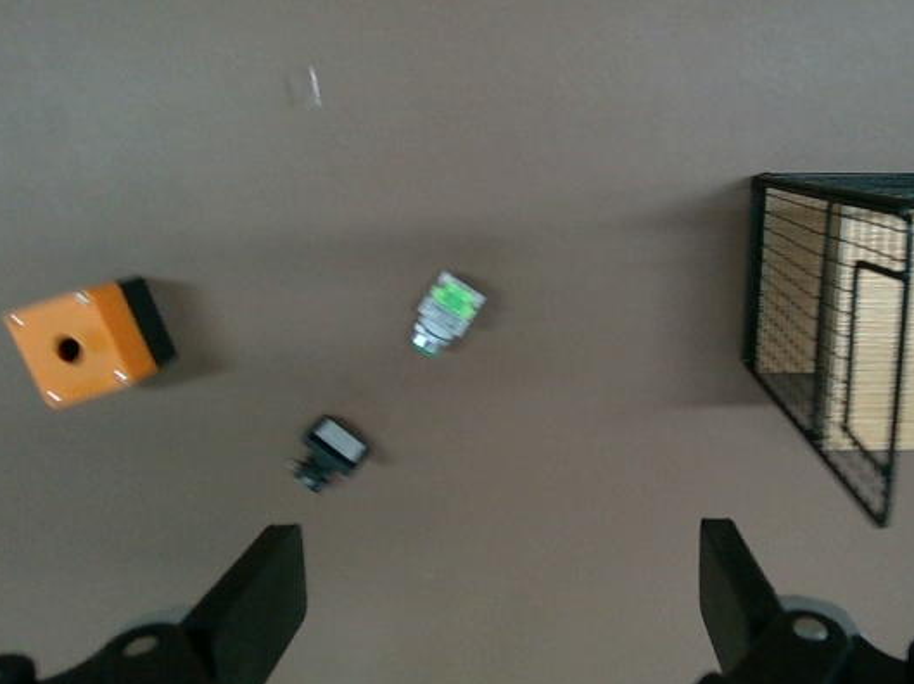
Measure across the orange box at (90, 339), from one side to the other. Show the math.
Physical span ≈ 8.0 cm
Edges: (75, 292), (107, 392)
Apparent span = √((107 - 75)² + (392 - 292)²) = 105 px
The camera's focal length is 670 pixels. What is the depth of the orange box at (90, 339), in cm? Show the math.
Depth = focal length · physical span / apparent span = 670 · 8.0 / 105 = 51.0 cm
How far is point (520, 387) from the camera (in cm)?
56.9
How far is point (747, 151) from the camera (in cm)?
52.3
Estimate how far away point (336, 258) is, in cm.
54.9
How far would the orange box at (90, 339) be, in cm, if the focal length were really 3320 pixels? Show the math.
Depth = focal length · physical span / apparent span = 3320 · 8.0 / 105 = 253.0 cm
